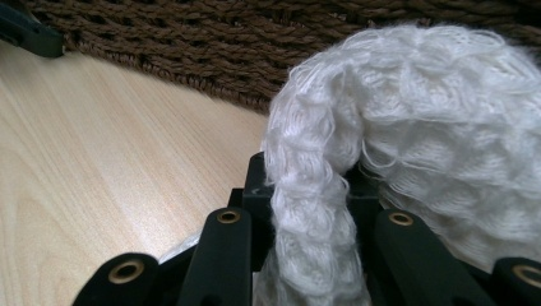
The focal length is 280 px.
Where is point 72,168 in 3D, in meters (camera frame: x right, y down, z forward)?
(-0.105, 0.008, 0.146)

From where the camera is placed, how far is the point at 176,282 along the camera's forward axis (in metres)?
0.065

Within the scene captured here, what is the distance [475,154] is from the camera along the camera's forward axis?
7.2 cm

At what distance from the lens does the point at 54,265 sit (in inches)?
4.80

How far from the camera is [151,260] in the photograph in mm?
61

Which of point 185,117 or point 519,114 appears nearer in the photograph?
point 519,114

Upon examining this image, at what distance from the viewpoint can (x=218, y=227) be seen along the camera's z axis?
6.9 cm

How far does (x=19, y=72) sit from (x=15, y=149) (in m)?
0.067

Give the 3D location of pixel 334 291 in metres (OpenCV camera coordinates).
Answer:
(0.016, 0.033, 0.067)

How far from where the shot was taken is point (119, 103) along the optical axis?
0.165 meters

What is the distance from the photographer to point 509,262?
0.057m

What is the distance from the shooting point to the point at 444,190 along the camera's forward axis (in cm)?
7.8

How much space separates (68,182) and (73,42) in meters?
0.097

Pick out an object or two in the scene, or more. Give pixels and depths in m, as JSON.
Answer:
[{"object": "basket wall", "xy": [193, 38], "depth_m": 0.127}, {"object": "cloth", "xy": [414, 128], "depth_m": 0.074}]

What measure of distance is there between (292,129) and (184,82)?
0.348 feet

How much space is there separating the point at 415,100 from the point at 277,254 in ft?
0.177

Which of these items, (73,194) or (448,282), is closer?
(448,282)

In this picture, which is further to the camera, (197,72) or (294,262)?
(197,72)
